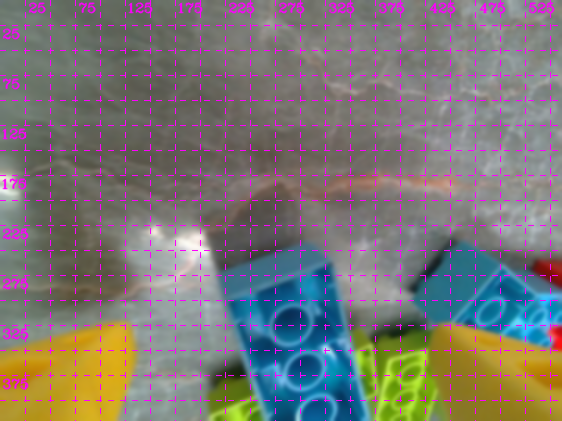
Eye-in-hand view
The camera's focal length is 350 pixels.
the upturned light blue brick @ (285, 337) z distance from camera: 10 cm
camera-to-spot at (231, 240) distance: 11 cm
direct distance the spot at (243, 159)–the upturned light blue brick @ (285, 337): 5 cm
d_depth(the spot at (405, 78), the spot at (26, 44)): 3 cm
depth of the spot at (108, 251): 10 cm
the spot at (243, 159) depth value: 10 cm
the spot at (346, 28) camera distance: 9 cm
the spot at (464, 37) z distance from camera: 10 cm
